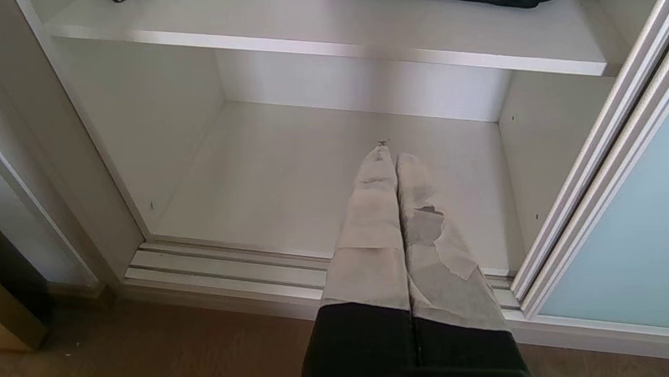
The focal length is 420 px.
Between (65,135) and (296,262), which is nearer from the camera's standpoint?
(65,135)

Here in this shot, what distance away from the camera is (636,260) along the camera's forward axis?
62.0 centimetres

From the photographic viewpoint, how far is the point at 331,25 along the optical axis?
21.50 inches

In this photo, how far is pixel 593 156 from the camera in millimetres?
494

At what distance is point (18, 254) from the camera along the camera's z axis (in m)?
0.747

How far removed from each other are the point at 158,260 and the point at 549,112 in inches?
30.47

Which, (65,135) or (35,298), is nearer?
(65,135)

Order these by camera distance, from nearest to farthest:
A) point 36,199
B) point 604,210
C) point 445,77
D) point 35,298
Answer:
1. point 604,210
2. point 36,199
3. point 35,298
4. point 445,77

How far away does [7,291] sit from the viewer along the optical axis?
0.719 meters

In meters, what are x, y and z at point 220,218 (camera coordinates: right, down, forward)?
(-0.242, 0.066, 0.915)

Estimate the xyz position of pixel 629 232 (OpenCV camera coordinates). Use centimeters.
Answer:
(41.5, 6.2, 57.4)

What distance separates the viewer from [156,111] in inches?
34.01

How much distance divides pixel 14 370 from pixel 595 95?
1.033 metres

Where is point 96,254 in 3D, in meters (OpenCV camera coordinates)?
(-0.416, 0.116, 0.761)

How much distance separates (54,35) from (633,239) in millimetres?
849

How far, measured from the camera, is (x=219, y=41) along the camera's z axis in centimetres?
53.5

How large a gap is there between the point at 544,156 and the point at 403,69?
46.9 centimetres

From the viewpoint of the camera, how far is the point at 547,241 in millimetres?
624

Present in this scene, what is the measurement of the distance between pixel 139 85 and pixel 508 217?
77.8cm

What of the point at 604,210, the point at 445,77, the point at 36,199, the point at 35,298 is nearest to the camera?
the point at 604,210

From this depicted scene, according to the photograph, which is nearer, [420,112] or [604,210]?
[604,210]

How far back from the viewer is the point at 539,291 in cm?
70.1

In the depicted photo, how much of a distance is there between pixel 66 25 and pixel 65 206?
271 millimetres
